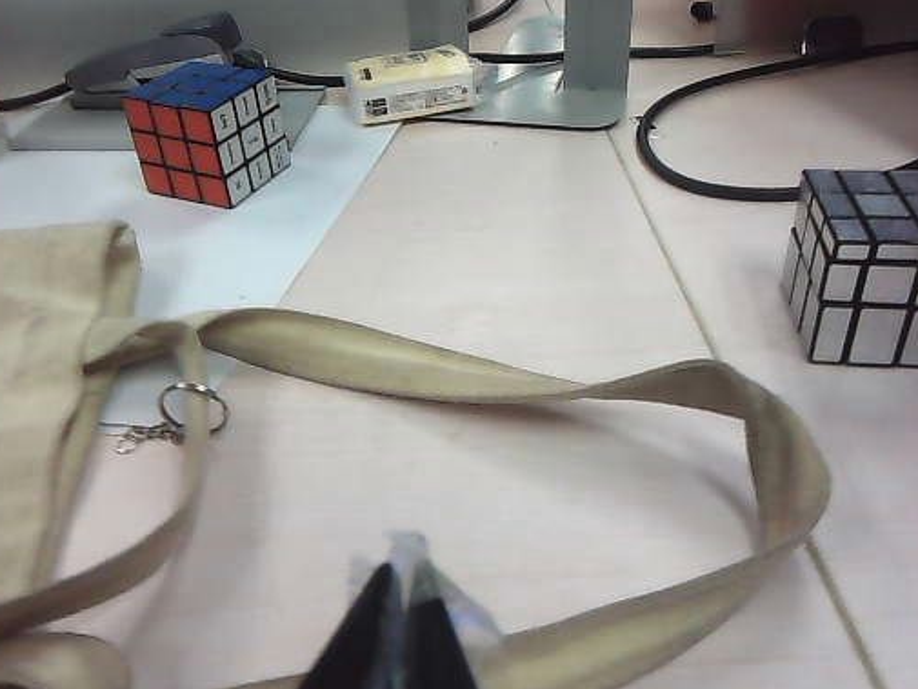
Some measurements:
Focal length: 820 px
> Need to align with the beige strap handle: what's my horizontal and vertical correction, in m?
0.036 metres to the right; 0.123 metres down.
> Do I correct left or right to get aligned with the canvas bag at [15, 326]?
Left.
> How far is the canvas bag from where the picture was taken, in m?
0.336 metres.
> Tell me how far into the scene the beige strap handle sits, measured from the camera. (in m)
0.220 metres.
